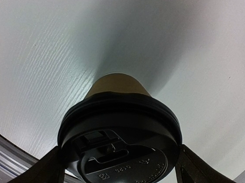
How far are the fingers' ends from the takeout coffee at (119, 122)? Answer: 37 mm
